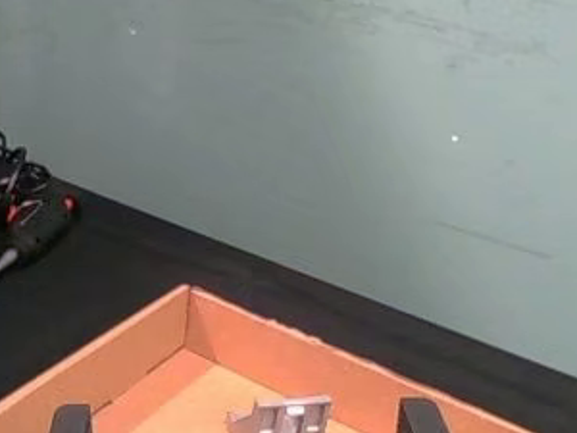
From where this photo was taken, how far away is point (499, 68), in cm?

70.4cm

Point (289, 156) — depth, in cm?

84.1cm

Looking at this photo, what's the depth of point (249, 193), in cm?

88.4cm

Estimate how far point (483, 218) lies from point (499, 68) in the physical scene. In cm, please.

14.6cm

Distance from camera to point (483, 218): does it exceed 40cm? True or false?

true

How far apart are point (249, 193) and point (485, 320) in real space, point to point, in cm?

28.7cm

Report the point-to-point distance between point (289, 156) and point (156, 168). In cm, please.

19.3cm

